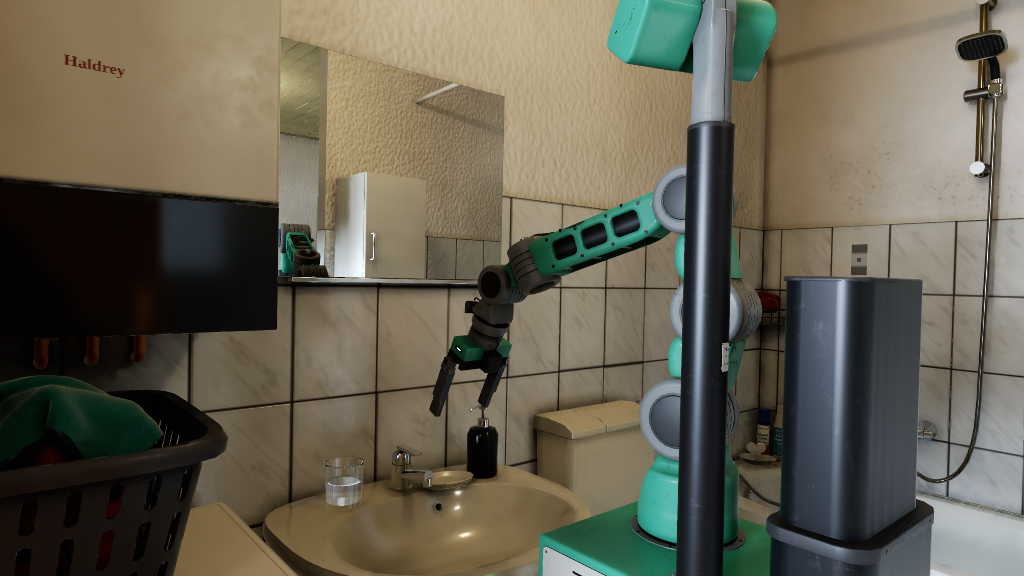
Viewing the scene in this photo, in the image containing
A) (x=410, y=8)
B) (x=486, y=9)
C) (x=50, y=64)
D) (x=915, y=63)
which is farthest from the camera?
(x=915, y=63)

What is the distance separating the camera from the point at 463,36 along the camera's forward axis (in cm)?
159.2

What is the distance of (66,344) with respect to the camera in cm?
106.7

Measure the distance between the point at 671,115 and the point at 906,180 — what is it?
0.872 meters

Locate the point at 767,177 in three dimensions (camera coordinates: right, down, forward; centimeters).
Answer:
(107.0, -46.3, 259.2)

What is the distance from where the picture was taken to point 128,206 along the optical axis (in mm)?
812

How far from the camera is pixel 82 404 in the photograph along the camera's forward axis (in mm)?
727

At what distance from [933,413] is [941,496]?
277 mm

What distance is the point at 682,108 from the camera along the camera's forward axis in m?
2.214

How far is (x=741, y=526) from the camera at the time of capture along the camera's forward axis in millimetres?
921

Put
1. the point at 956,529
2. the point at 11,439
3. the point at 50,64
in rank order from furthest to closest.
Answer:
the point at 956,529 > the point at 50,64 > the point at 11,439

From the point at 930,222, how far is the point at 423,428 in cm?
186.3

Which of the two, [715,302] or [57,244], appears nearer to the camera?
[715,302]

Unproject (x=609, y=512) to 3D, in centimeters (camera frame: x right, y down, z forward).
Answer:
(15.2, 35.0, 96.5)

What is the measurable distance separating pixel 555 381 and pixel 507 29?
100.2cm

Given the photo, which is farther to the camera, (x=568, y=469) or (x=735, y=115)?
(x=735, y=115)

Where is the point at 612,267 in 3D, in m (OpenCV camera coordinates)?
(0.322, -0.066, 1.984)

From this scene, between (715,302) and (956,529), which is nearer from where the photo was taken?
(715,302)

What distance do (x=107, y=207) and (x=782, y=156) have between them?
2431 millimetres

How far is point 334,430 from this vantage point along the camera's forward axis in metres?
1.388

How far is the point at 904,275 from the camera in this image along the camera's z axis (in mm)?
2198

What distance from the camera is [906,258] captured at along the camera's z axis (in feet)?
7.196

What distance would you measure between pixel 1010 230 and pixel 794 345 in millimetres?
1824
